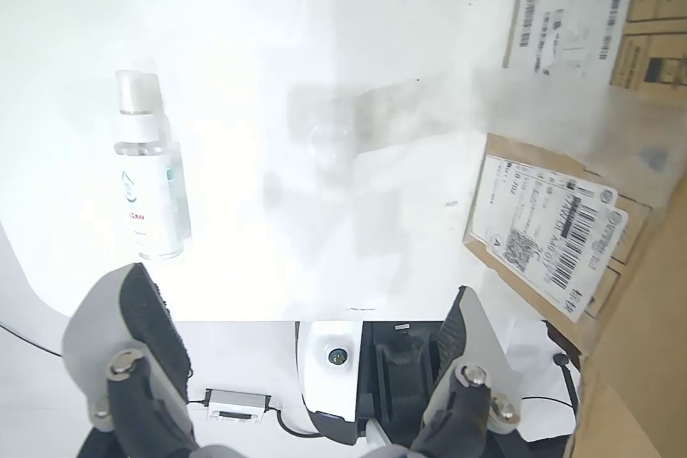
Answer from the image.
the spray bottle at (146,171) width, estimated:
4 cm.
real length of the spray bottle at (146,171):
14 cm.
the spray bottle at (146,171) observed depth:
22 cm.
